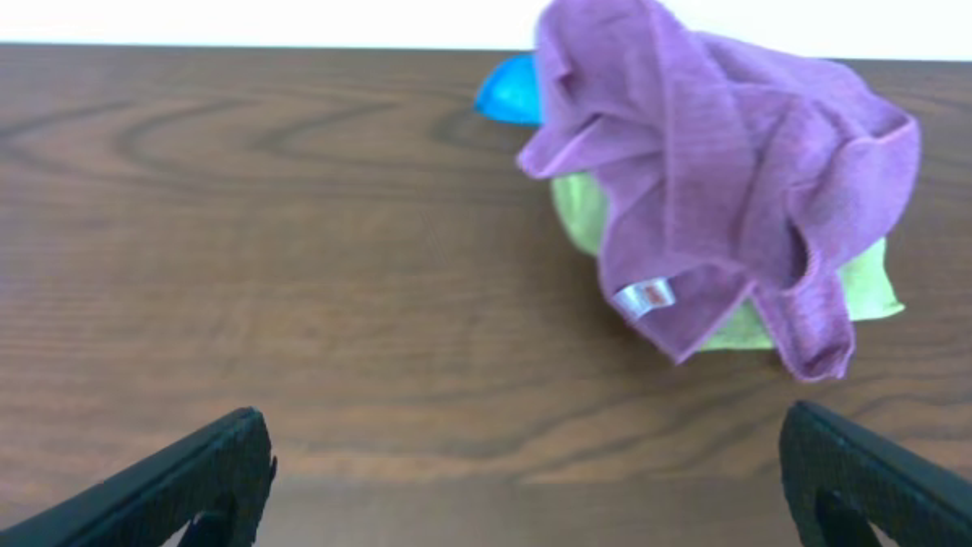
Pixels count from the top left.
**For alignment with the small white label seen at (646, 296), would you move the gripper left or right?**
Easy: right.

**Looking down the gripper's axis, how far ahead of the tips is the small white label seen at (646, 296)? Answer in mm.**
206 millimetres in the pointing direction.

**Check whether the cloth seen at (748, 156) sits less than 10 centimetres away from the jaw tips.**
No

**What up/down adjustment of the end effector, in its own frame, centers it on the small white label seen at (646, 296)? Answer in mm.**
It's 83 millimetres down.

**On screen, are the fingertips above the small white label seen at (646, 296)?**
No.

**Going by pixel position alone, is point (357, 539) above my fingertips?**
No.

